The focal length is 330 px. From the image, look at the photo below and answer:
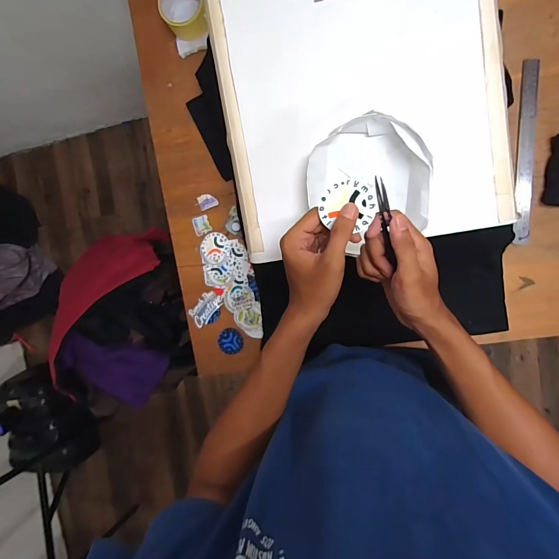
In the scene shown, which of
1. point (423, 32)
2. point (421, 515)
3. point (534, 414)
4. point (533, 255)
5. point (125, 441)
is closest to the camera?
point (421, 515)

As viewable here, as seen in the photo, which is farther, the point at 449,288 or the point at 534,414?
the point at 449,288

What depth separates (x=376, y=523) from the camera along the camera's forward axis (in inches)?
9.80

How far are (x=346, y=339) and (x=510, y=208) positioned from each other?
1.093 feet

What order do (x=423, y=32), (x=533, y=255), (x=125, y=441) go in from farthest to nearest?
(x=125, y=441)
(x=533, y=255)
(x=423, y=32)

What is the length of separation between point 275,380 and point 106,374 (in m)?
0.634

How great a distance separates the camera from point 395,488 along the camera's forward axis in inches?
10.85

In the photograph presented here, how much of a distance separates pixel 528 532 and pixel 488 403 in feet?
0.429

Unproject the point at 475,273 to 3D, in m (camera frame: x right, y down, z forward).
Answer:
(0.371, -0.011, 0.625)

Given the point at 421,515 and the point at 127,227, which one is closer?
the point at 421,515

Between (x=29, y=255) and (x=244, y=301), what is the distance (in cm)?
160.4

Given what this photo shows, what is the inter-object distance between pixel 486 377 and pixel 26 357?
2132mm

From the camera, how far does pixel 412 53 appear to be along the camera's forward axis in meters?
0.475

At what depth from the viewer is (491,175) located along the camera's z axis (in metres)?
0.466

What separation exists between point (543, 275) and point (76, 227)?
1.940 metres

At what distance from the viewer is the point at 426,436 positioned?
12.89 inches

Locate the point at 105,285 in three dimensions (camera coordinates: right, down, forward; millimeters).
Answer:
(-451, 14, 880)

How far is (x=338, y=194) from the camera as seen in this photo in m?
0.343

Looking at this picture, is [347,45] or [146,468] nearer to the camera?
[347,45]

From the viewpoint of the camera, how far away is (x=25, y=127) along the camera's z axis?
1.613 meters

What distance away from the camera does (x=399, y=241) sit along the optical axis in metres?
0.337

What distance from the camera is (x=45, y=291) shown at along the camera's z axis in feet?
6.092

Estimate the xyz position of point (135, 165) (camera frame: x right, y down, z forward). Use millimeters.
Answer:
(-706, -563, 1653)
